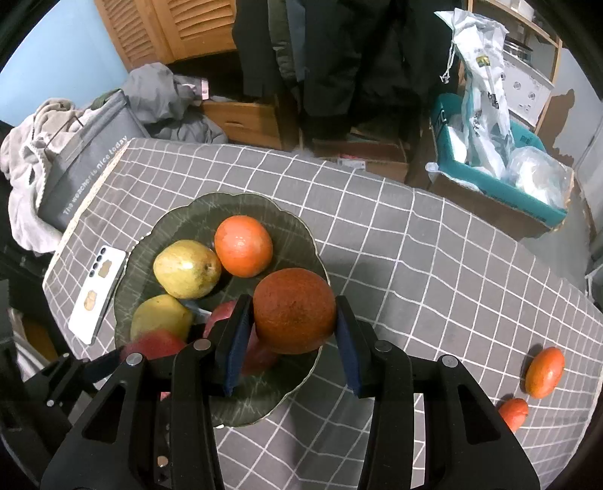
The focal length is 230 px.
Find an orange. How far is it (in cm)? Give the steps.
Pixel: (241, 242)
Opposite edges: (230, 217), (257, 274)
Apparent size = sqrt((257 - 230)^2 + (274 - 217)^2) = 63 px
True size: about 6.2 cm
Depth = focal length * true size / apparent size = 230 * 6.2 / 63 = 22.6 cm
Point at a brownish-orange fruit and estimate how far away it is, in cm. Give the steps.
Pixel: (294, 302)
Opposite edges: (254, 315), (335, 306)
Apparent size = sqrt((335 - 254)^2 + (315 - 306)^2) = 81 px
True size: about 3.8 cm
Depth = focal length * true size / apparent size = 230 * 3.8 / 81 = 10.8 cm
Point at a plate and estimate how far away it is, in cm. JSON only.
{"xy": [258, 395], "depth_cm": 19.2}
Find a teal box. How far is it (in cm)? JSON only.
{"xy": [447, 106], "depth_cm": 36.6}
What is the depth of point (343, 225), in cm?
25.6
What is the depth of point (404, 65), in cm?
33.7
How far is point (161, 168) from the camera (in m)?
0.352
